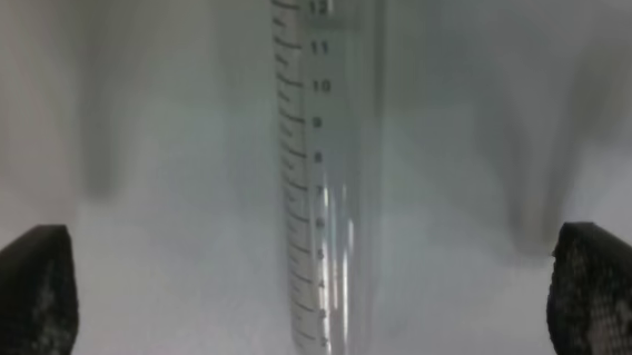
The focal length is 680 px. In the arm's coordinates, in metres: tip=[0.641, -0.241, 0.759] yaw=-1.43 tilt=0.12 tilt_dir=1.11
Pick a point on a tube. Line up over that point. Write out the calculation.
Tube: pixel (323, 121)
Where the gripper would land: (311, 199)
Offset right in the image ≈ 0.001 m
Offset up in the image ≈ 0.017 m
Image right, in the arm's axes = (cos(yaw), sin(yaw)) = (cos(-1.43), sin(-1.43)) = (0.140, -0.990)
Image up, in the arm's axes = (-sin(yaw), cos(yaw)) = (0.990, 0.140)
Move = offset right × image right + offset up × image up = 0.001 × (0.140, -0.990) + 0.017 × (0.990, 0.140) = (0.017, 0.001) m
New position = tip + move = (0.641, -0.241) + (0.017, 0.001) = (0.658, -0.240) m
Distance to move = √(0.017² + 0.001²) = 0.017 m
Already lined up (within 0.02 m)? 0.017 < 0.02, so yes
